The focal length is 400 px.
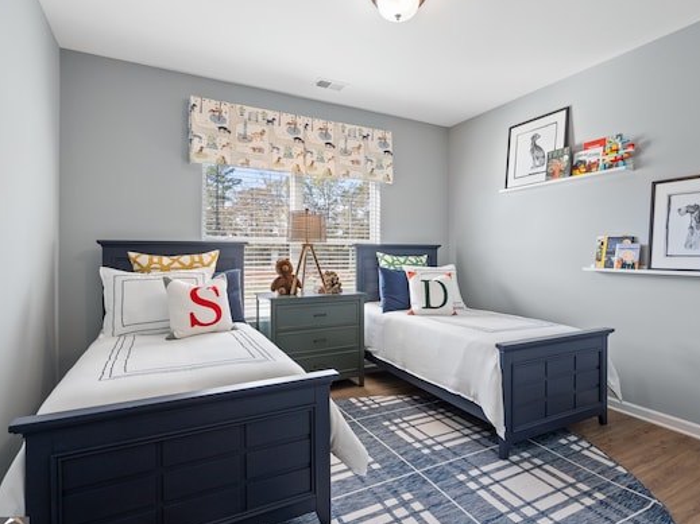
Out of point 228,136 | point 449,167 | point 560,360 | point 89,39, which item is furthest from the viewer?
point 449,167

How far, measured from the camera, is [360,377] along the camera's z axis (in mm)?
3405

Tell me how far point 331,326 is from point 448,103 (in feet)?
7.71

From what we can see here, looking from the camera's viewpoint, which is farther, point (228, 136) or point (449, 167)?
point (449, 167)

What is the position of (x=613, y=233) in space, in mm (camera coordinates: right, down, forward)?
(1955, -210, 2841)

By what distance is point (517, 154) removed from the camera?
356 cm

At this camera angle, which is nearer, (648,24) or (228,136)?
(648,24)

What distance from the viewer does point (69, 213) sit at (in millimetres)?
2974

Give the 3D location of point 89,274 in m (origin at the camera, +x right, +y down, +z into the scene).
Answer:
(-1.87, 0.09, 3.03)

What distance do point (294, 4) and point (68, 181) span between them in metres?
2.01

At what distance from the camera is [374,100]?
370cm

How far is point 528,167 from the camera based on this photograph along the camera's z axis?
3.45 metres

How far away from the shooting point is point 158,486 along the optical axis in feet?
4.53

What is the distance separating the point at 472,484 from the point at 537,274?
2.09 meters

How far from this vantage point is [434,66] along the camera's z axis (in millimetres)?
2984

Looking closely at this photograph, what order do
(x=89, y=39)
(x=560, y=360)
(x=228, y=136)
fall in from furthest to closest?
(x=228, y=136)
(x=89, y=39)
(x=560, y=360)

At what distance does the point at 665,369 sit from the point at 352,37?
9.92ft

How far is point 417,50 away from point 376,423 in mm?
2575

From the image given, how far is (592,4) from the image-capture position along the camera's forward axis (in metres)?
2.18

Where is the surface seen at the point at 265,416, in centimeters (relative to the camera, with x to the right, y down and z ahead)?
(-31, 57, 151)

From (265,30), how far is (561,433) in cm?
318

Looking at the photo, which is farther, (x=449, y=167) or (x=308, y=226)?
(x=449, y=167)

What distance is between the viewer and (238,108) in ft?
11.1
